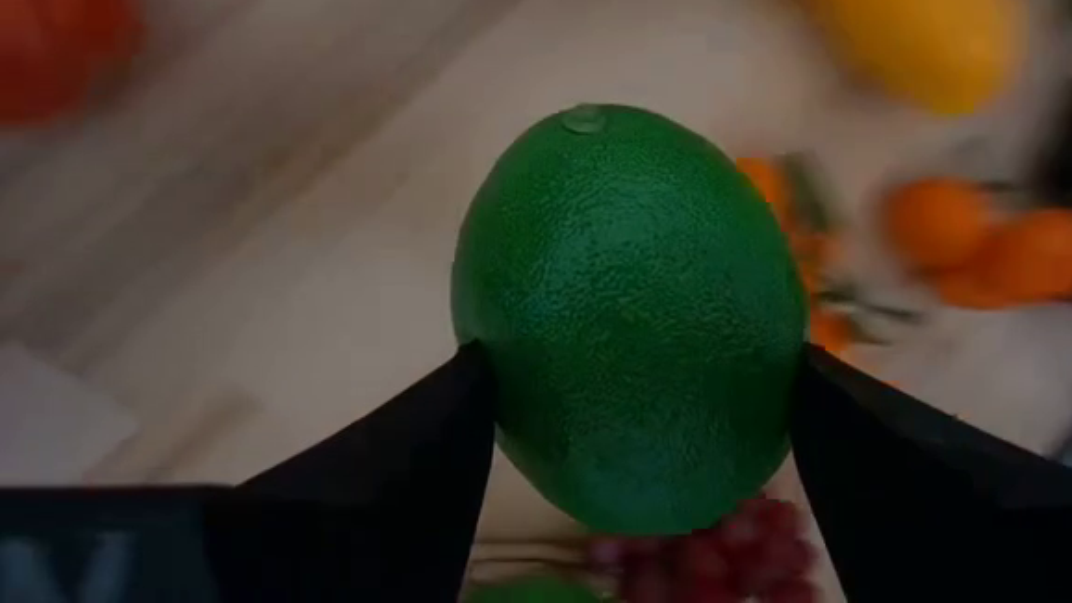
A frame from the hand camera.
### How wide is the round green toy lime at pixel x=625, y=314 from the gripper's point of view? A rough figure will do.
Close to 5 cm.

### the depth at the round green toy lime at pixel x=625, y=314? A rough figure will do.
Maybe 9 cm.

